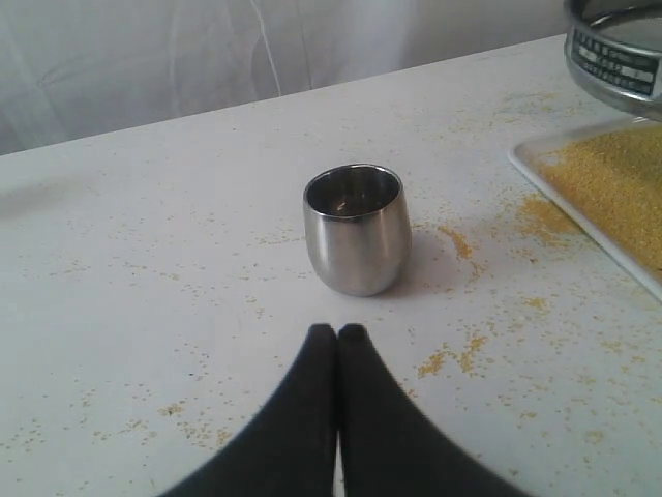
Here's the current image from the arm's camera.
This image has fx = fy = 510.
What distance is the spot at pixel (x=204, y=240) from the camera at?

438 millimetres.

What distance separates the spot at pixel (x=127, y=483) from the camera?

265 millimetres.

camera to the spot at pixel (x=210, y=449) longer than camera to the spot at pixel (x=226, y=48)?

No.

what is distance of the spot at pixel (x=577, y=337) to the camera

304 millimetres.

